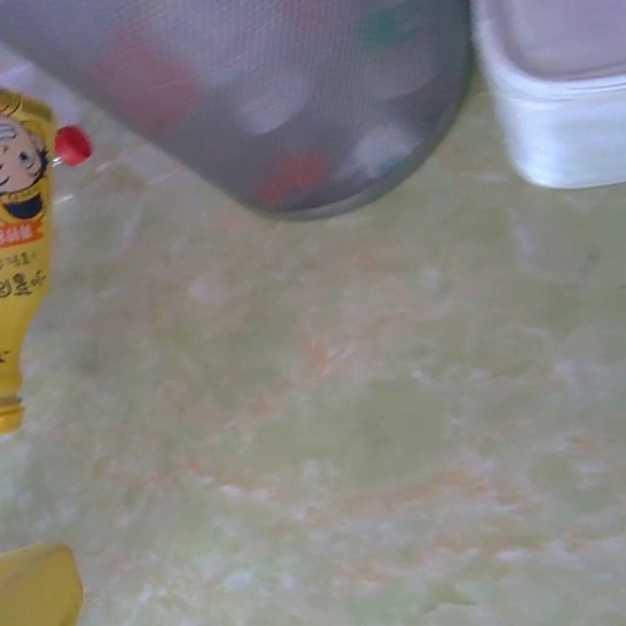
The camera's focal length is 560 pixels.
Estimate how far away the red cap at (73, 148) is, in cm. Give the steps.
True span ≈ 3.3 cm
Endpoints: (73, 125), (73, 166)
Span in the image = 166 - 125 = 41 px
Distance from the camera = focal length × true span / span in the image = 560 × 3.3 / 41 = 45.1 cm
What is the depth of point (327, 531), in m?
0.332
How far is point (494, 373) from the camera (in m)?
0.315
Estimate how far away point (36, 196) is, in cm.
32.1
